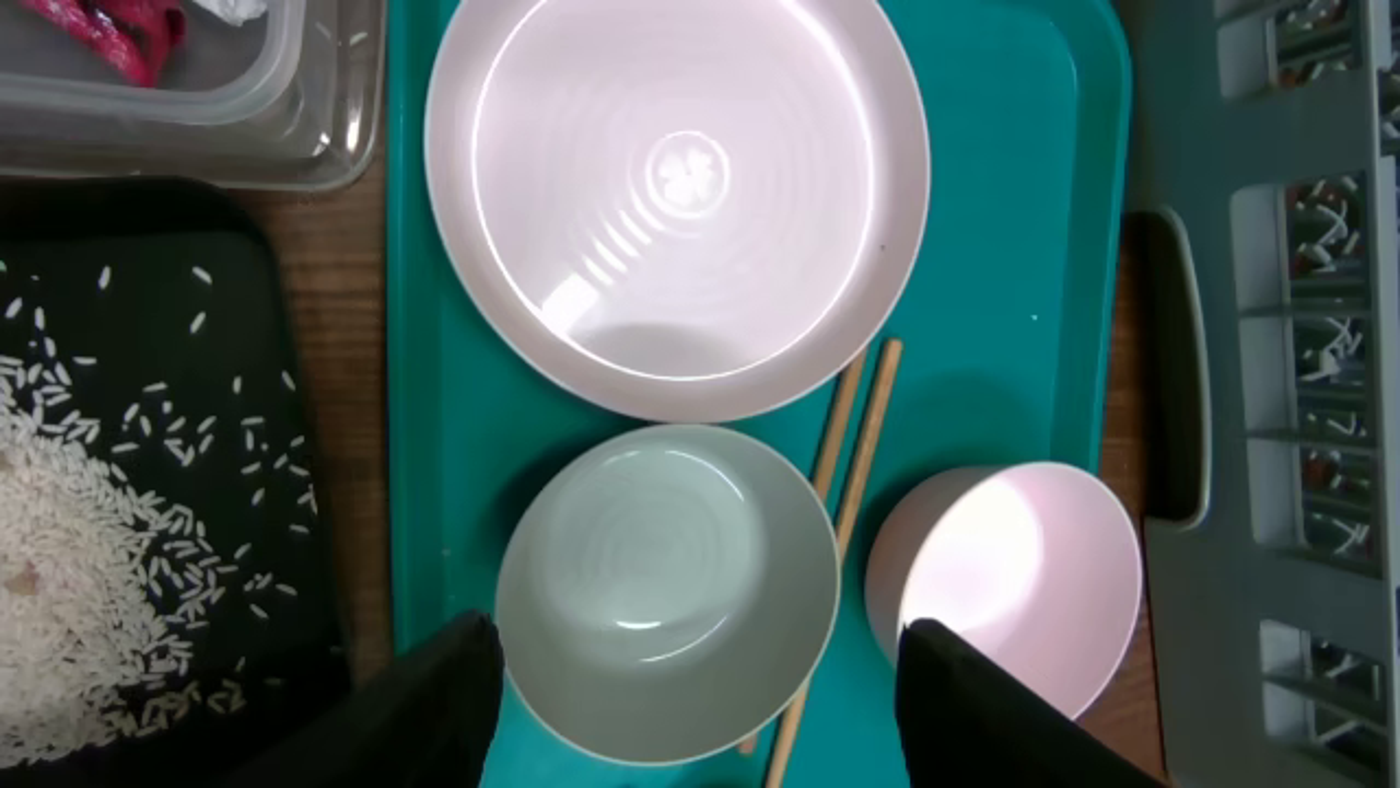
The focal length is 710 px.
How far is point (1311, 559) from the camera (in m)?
0.29
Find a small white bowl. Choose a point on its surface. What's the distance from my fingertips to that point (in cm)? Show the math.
Where the fingertips would meet: at (694, 647), depth ≈ 9.5 cm
Small white bowl: at (1002, 557), depth ≈ 33.1 cm
Forward = object depth - fingertip depth = 33.1 - 9.5 = 23.6 cm
Right of the fingertips ≈ 14.2 cm
Down from the fingertips ≈ 4.2 cm
Straight-line distance = √(forward² + right² + down²) = √(23.6² + 14.2² + 4.2²) = 27.9 cm
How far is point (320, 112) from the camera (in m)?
0.23
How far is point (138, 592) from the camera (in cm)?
23.4
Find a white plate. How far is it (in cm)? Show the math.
Pixel: (679, 143)
Edges: (436, 211), (926, 211)
Size in pixels = 926 - 436 = 490 px
Actual size ≈ 18.1 cm
Distance = focal length · actual size / size in pixels = 710 · 18.1 / 490 = 26.2 cm
